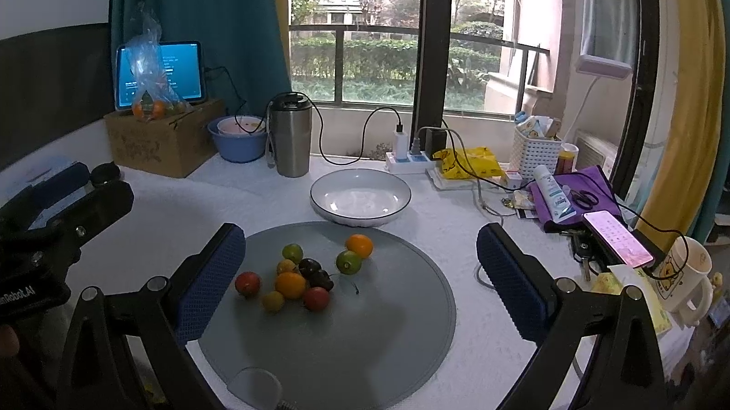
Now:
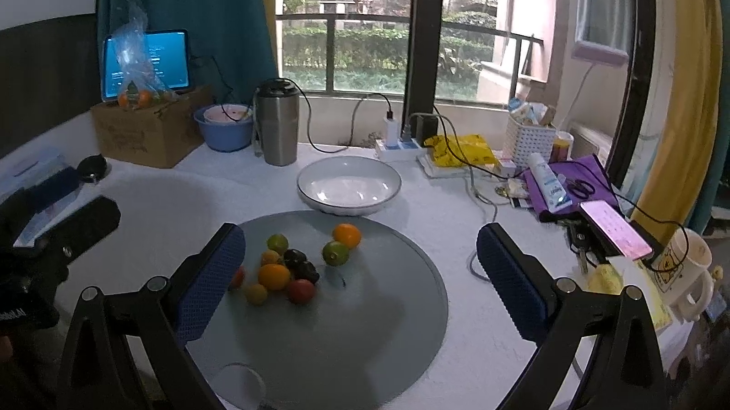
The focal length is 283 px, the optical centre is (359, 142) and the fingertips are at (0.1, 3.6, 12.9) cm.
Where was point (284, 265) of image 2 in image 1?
[300, 273]
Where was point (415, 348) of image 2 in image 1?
[424, 352]
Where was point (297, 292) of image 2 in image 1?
[313, 300]
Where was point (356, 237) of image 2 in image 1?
[368, 247]
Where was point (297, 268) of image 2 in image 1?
[312, 276]
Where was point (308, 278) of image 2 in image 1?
[322, 286]
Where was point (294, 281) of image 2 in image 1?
[310, 289]
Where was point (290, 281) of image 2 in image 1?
[306, 289]
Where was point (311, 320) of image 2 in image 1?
[325, 326]
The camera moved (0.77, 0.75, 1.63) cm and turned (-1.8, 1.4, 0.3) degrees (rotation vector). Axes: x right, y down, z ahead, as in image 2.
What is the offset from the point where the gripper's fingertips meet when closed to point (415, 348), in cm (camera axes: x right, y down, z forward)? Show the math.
Same point in image 1: (424, 352)
Lens distortion: too large to triangulate
Depth by eye ~ 21.6 cm
Right of the camera ~ 5.4 cm
Down from the camera ~ 19.9 cm
Offset = (right, down, depth) - fingertips = (5.4, 19.9, 21.6) - (0.1, 3.6, 12.9) = (5.3, 16.3, 8.7) cm
If I closed now, would that point be between the fingertips? no
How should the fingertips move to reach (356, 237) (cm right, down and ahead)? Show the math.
Same point in image 1: (368, 247)
Lens distortion: small
Without the rotation = (368, 247) rotated by (1.8, -1.4, -0.3) degrees = (362, 237)
Shift in x = 362 - 356 = 6 px, too small to triangulate
Depth by eye ~ 34.6 cm
Right of the camera ~ -0.4 cm
Down from the camera ~ 12.1 cm
Offset = (right, down, depth) - fingertips = (-0.4, 12.1, 34.6) - (0.1, 3.6, 12.9) = (-0.5, 8.5, 21.7) cm
If I closed now, would that point be between the fingertips? no
